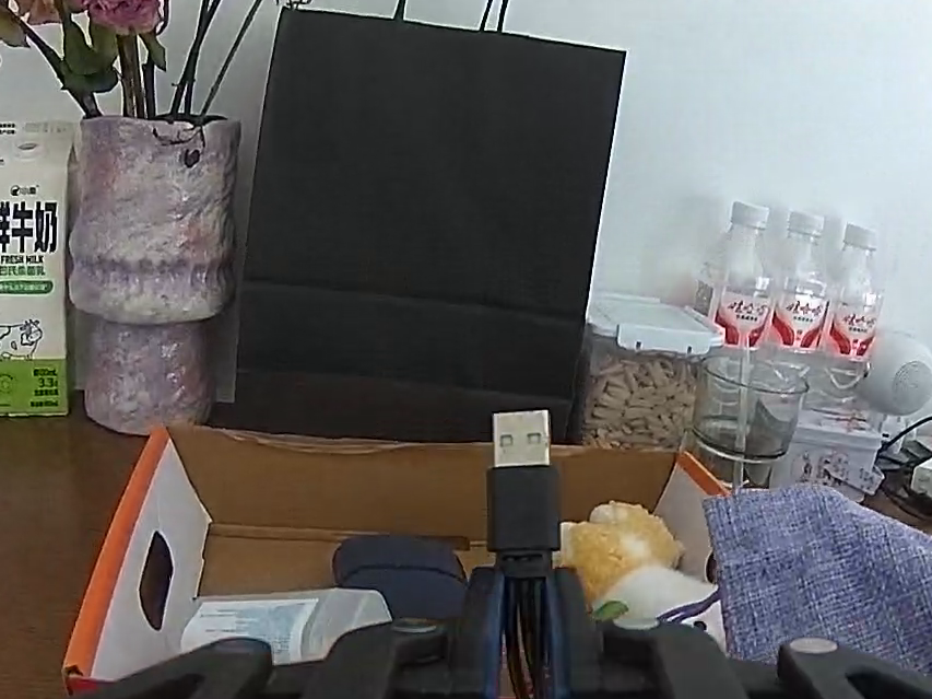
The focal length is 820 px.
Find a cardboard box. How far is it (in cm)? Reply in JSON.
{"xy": [220, 511], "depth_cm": 46.8}
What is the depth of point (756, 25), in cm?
66.9
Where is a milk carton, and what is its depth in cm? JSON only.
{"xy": [26, 179], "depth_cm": 52.2}
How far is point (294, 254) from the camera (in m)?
0.56
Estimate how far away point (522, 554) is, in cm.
13.0
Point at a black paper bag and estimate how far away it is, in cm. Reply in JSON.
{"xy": [414, 274], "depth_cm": 58.4}
